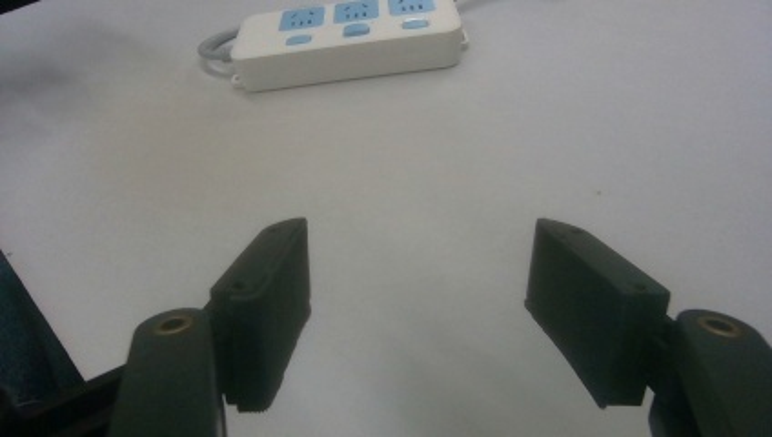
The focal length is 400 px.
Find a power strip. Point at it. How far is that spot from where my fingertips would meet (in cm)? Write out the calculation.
Where the fingertips would meet: pixel (416, 241), depth ~ 11.2 cm
Power strip: pixel (363, 39), depth ~ 27.4 cm
Ahead = object depth - fingertip depth = 27.4 - 11.2 = 16.2 cm
Right of the fingertips ~ -2.4 cm
Down from the fingertips ~ -13.1 cm
Distance = sqrt(ahead**2 + right**2 + down**2) = sqrt(16.2**2 + (-2.4)**2 + (-13.1)**2) = 21.0 cm
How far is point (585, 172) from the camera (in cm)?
21.6
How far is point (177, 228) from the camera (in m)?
0.222
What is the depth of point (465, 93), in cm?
27.1
